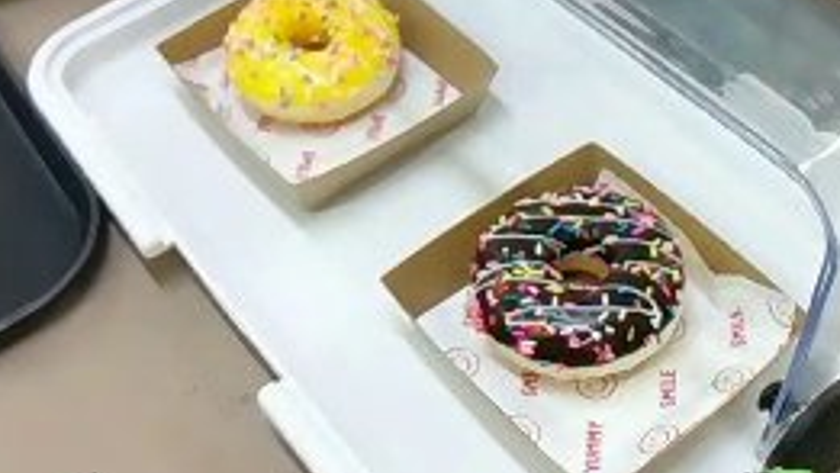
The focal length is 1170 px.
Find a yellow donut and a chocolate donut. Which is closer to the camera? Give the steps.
Yellow donut: at (313, 49), depth ≈ 62.2 cm
Chocolate donut: at (577, 271), depth ≈ 49.9 cm
Depths: 49.9 < 62.2
Closer to the camera: chocolate donut
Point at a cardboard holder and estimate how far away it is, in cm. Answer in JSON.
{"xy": [432, 40], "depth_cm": 63.0}
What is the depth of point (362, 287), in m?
0.541
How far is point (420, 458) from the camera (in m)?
0.478
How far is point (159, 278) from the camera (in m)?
0.552
